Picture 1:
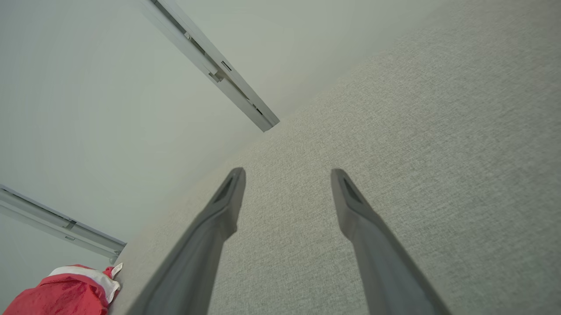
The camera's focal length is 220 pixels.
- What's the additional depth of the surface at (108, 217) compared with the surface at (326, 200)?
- Just about 770 mm.
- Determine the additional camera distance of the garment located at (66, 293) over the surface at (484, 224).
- My estimate is 251 mm.
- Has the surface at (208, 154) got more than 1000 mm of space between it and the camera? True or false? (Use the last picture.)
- False.
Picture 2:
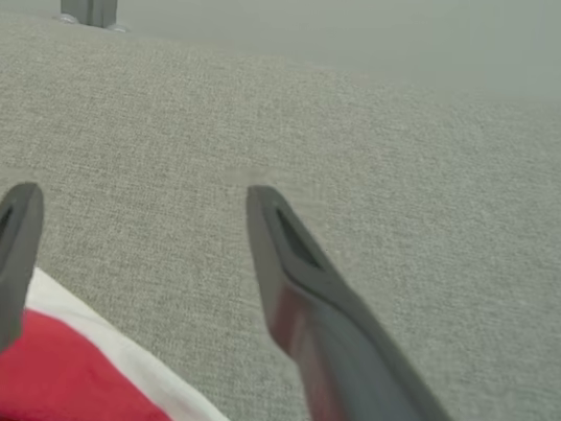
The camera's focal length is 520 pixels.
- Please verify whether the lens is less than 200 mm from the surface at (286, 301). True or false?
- True.
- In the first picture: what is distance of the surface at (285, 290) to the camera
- About 190 mm from the camera.
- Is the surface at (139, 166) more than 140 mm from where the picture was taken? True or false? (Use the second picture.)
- True.
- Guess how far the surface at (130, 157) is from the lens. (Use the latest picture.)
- 230 mm.
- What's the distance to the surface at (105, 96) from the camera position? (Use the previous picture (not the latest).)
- Roughly 675 mm from the viewpoint.
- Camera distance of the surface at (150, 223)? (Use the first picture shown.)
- It's 542 mm away.
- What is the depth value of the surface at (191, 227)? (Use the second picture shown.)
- 210 mm from the camera.
